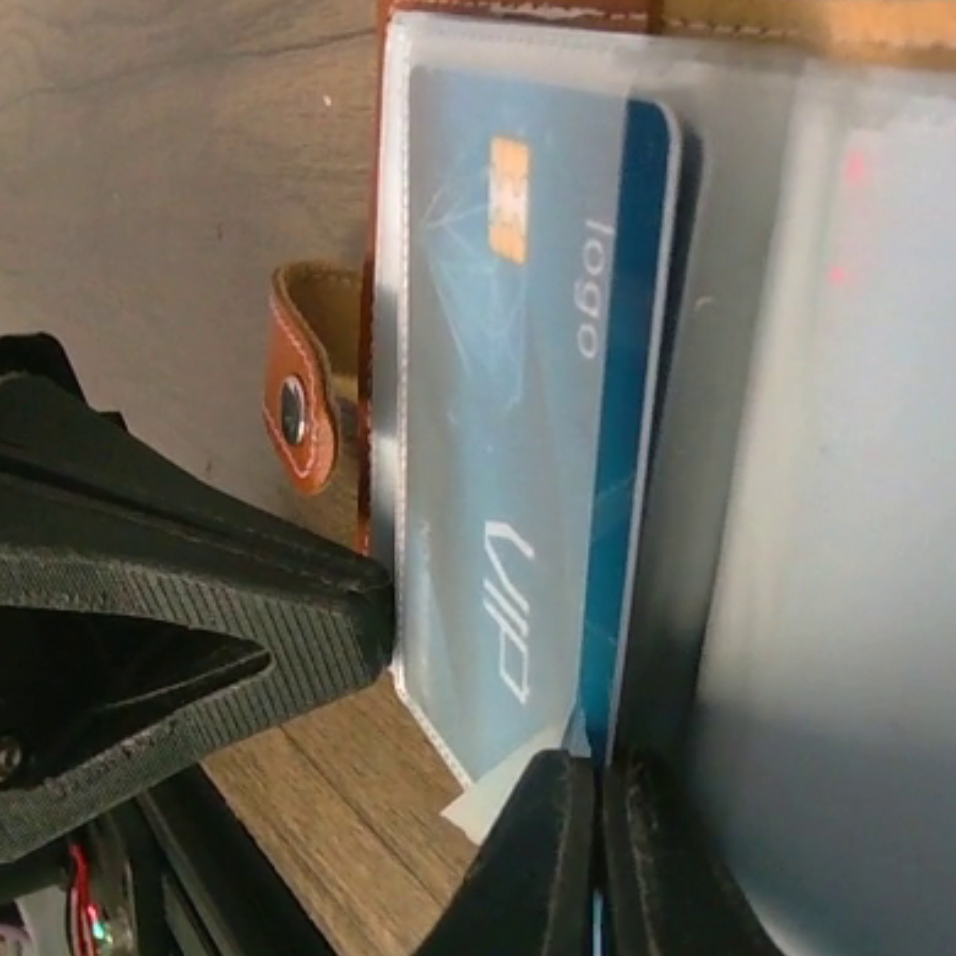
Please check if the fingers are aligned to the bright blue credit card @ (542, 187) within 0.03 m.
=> no
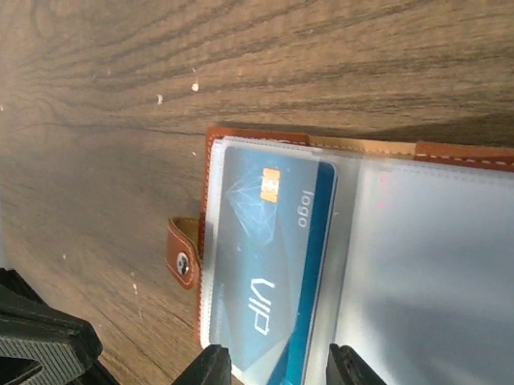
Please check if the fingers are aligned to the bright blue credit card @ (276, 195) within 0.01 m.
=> no
